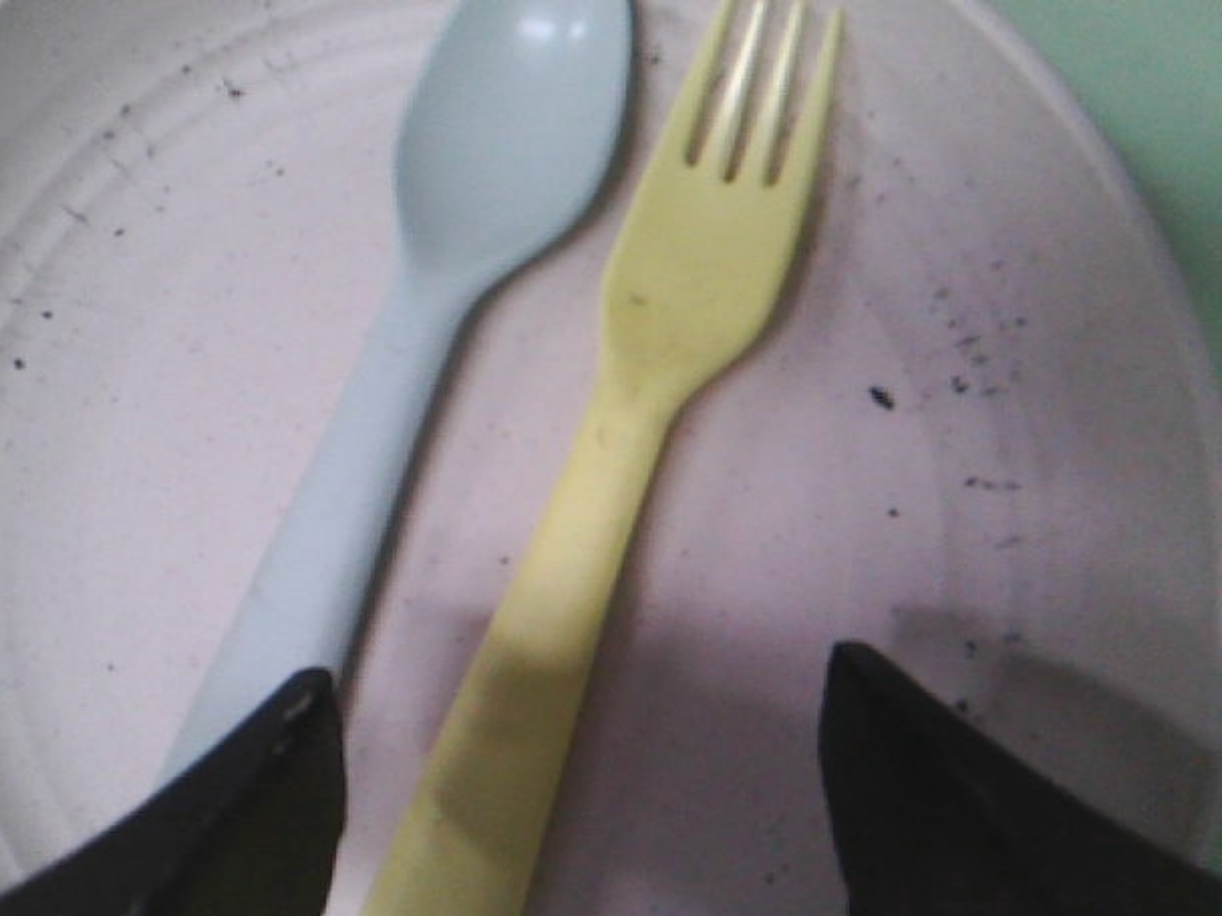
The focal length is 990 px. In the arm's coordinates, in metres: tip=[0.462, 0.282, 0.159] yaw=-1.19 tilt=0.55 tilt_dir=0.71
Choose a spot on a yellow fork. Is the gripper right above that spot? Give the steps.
Yellow fork: at (705, 246)
Spot straight below the gripper: (631, 710)
Offset right in the image ~ 0.014 m
Offset up in the image ~ 0.067 m
Image right, in the arm's axes = (cos(yaw), sin(yaw)) = (cos(-1.19), sin(-1.19)) = (0.372, -0.928)
Image up, in the arm's axes = (-sin(yaw), cos(yaw)) = (0.928, 0.372)
Move = offset right * image right + offset up * image up = 0.014 * (0.372, -0.928) + 0.067 * (0.928, 0.372) = (0.067, 0.012) m
Target = tip + move = (0.462, 0.282) + (0.067, 0.012) = (0.529, 0.294) m
Length of the move = sqrt(0.067**2 + 0.012**2) = 0.068 m
Lined up (within 0.02 m)? 0.068 >= 0.02, so no
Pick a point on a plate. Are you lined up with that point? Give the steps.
Plate: at (955, 468)
Spot straight below the gripper: (631, 710)
Offset right in the image ~ 0.045 m
Offset up in the image ~ 0.032 m
Image right, in the arm's axes = (cos(yaw), sin(yaw)) = (cos(-1.19), sin(-1.19)) = (0.372, -0.928)
Image up, in the arm's axes = (-sin(yaw), cos(yaw)) = (0.928, 0.372)
Move = offset right * image right + offset up * image up = 0.045 * (0.372, -0.928) + 0.032 * (0.928, 0.372) = (0.046, -0.030) m
Target = tip + move = (0.462, 0.282) + (0.046, -0.030) = (0.508, 0.252) m
Length of the move = sqrt(0.046**2 + (-0.030)**2) = 0.055 m
Lined up (within 0.02 m)? 0.055 >= 0.02, so no
